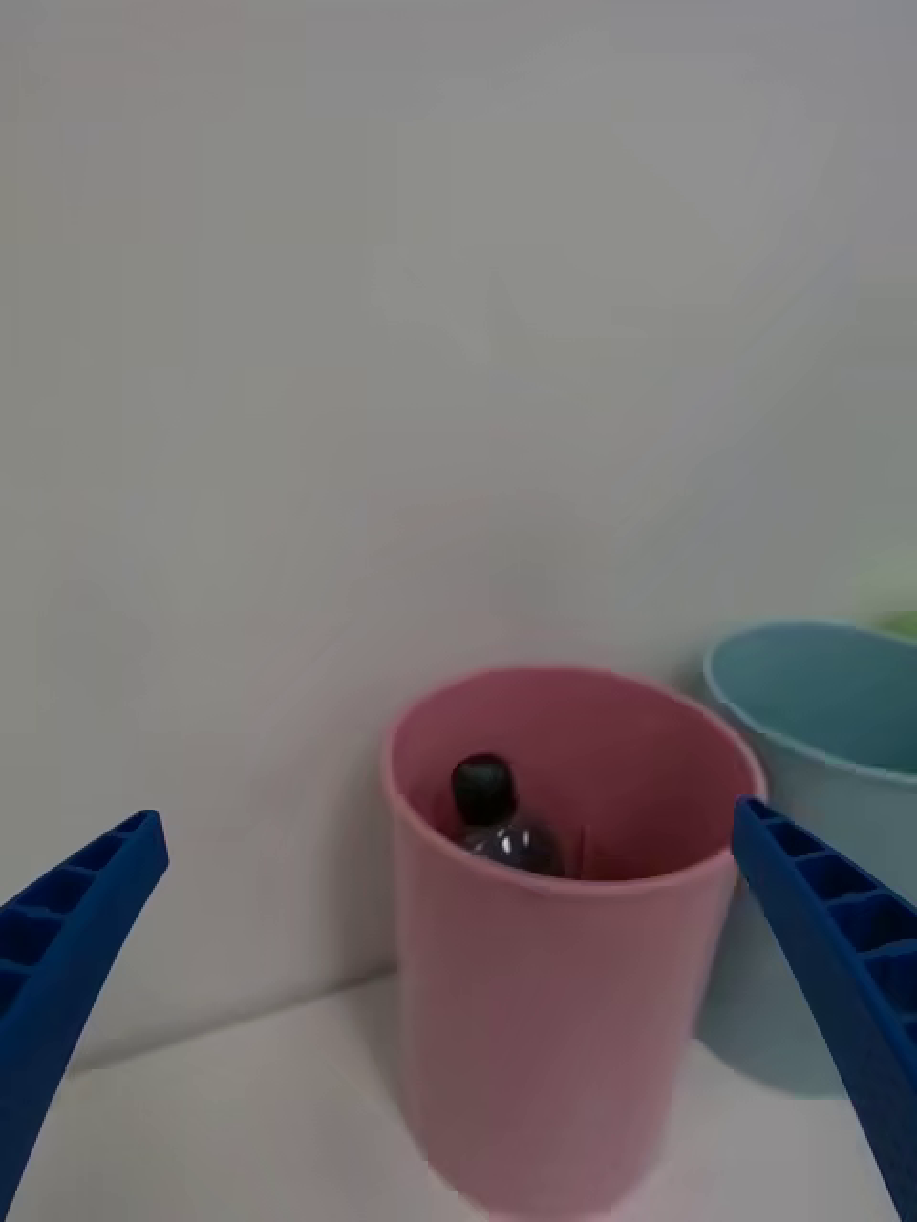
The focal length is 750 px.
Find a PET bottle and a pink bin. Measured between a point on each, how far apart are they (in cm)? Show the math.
PET bottle: at (501, 823), depth ~ 37.6 cm
Pink bin: at (553, 953), depth ~ 27.6 cm
Offset in the image plane ~ 2.4 cm
Depth offset = 37.6 - 27.6 = 10.0 cm
Distance = sqrt(offset in the image plane**2 + depth offset**2) = sqrt(2.4**2 + 10.0**2) = 10.3 cm
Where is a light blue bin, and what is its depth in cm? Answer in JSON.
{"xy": [824, 802], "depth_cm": 33.1}
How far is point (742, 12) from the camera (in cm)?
33.7
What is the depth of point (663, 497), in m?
0.409
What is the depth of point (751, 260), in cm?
37.8
